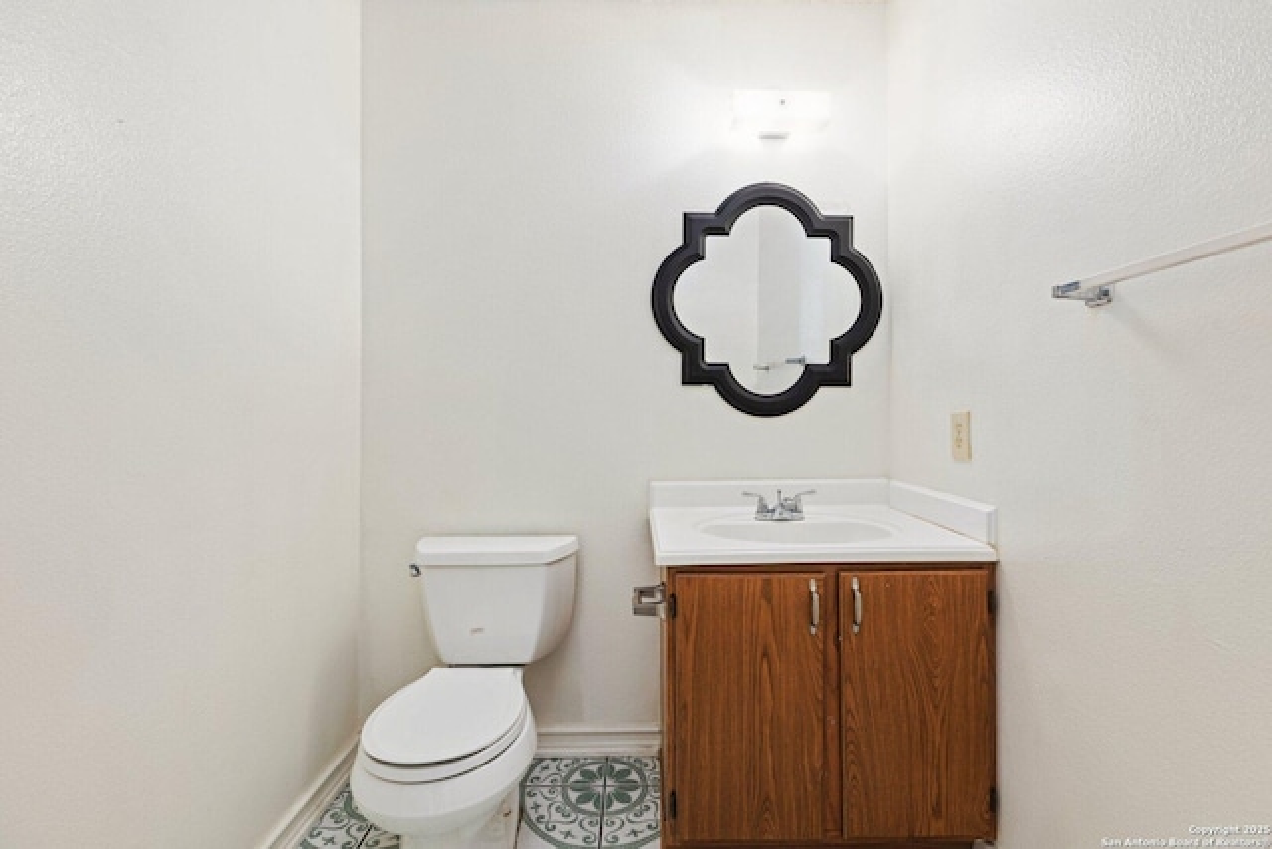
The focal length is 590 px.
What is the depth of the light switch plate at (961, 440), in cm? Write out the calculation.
Edges: (961, 411), (962, 463)
True span ≈ 13.1 cm
Apparent span = sqrt((962 - 961)^2 + (463 - 411)^2) = 52 px
Depth = focal length * true span / apparent span = 590 * 13.1 / 52 = 148.6 cm
